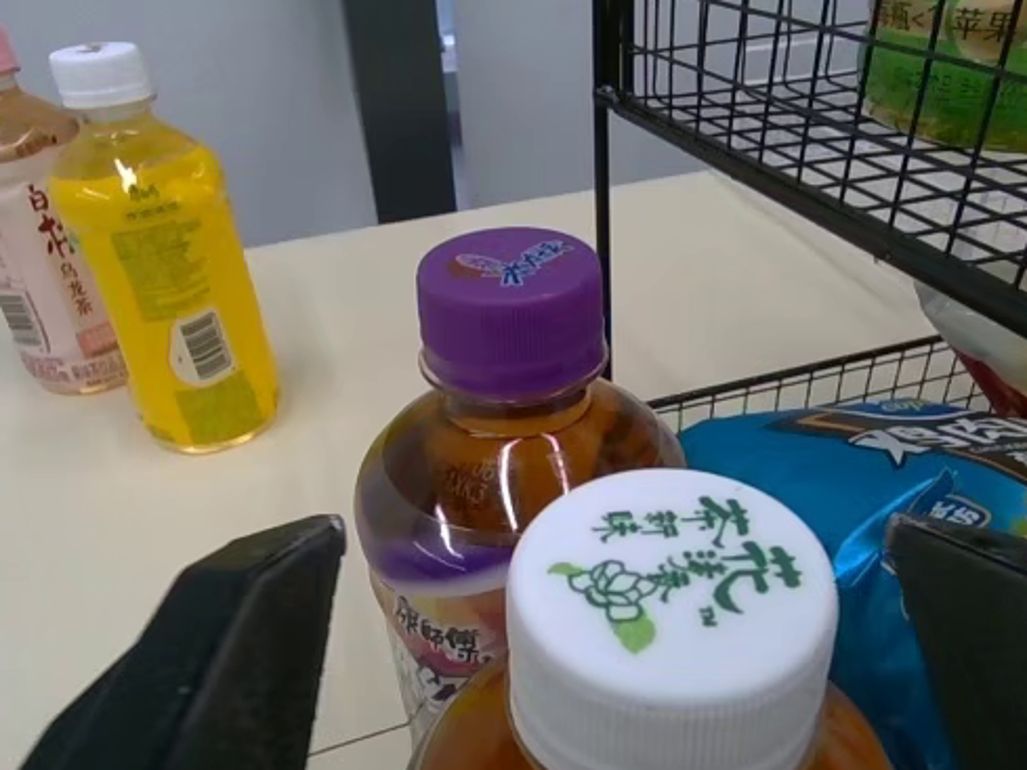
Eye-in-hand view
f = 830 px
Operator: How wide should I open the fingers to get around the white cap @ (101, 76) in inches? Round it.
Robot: 1 inch
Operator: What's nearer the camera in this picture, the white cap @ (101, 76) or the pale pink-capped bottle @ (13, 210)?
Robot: the white cap
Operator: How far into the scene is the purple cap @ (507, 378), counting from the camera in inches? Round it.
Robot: 5 inches
